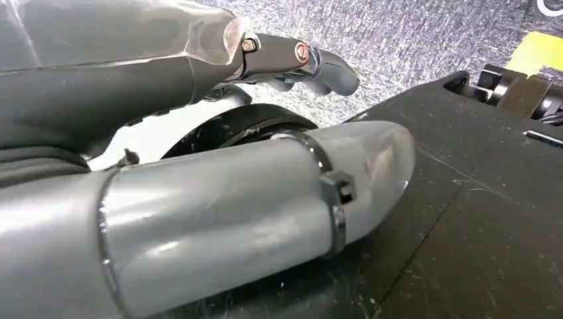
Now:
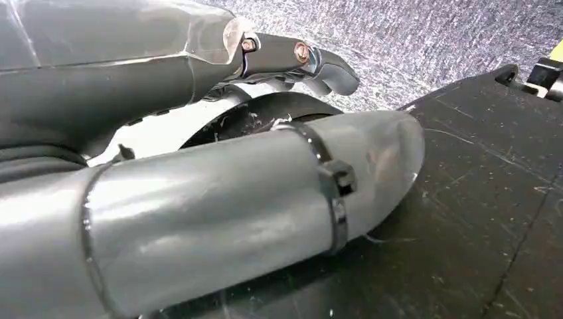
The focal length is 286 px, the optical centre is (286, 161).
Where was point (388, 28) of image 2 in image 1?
[364, 32]
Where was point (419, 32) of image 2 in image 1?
[393, 35]
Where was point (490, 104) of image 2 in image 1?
[433, 109]
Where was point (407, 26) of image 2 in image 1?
[382, 30]
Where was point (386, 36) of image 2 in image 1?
[362, 40]
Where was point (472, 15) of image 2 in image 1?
[441, 19]
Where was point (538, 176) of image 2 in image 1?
[458, 171]
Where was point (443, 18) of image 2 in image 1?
[414, 22]
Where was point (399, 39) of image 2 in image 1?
[375, 42]
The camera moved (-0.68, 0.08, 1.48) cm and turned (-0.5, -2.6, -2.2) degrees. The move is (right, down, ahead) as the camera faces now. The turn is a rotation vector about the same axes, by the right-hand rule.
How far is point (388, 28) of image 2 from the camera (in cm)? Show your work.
In image 1: (364, 32)
Lens distortion: small
Corrected for the turn = (364, 32) rotated by (0.5, 2.6, 2.2) degrees = (384, 31)
Disparity in x = 384 − 388 = -4 px, too small to triangulate
Depth by eye ≈ 72.6 cm
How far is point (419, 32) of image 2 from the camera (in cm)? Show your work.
In image 1: (393, 35)
Lens distortion: small
Corrected for the turn = (393, 35) rotated by (0.5, 2.6, 2.2) degrees = (413, 34)
Disparity in x = 413 − 419 = -6 px, too small to triangulate
Depth by eye ≈ 67.6 cm
